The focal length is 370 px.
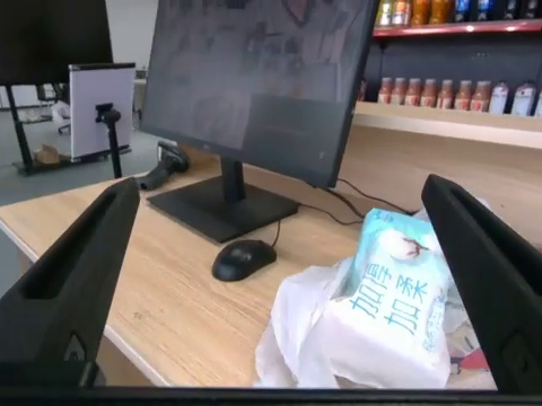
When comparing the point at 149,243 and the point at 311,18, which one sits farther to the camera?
the point at 149,243

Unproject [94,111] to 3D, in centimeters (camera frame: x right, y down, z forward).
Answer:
(-50.6, -26.3, 104.5)

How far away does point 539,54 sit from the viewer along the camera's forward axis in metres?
1.760

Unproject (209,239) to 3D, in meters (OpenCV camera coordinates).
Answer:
(-0.094, 0.057, 0.569)

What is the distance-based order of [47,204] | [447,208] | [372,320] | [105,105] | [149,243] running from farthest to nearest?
[105,105], [47,204], [149,243], [372,320], [447,208]

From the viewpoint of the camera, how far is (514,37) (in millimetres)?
1788

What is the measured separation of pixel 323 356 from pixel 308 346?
14 millimetres

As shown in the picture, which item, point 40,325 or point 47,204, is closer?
point 40,325

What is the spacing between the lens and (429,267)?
0.335 metres

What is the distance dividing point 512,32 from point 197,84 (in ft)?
5.582

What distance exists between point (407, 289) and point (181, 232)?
379 mm

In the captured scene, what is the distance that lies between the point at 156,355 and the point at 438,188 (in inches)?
12.88

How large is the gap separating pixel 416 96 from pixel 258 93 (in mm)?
1648

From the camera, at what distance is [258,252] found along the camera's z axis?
0.482 m

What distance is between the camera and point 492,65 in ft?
6.185

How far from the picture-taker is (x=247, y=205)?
65.9 centimetres

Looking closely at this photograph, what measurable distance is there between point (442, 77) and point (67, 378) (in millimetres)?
2313

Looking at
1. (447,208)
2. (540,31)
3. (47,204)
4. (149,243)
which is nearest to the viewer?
(447,208)

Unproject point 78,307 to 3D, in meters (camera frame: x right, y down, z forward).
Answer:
(-0.041, 0.022, 0.078)

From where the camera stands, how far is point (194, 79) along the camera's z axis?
0.634 m

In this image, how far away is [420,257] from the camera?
344mm

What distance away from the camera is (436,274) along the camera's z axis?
0.327 m

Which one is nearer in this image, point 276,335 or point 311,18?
point 276,335
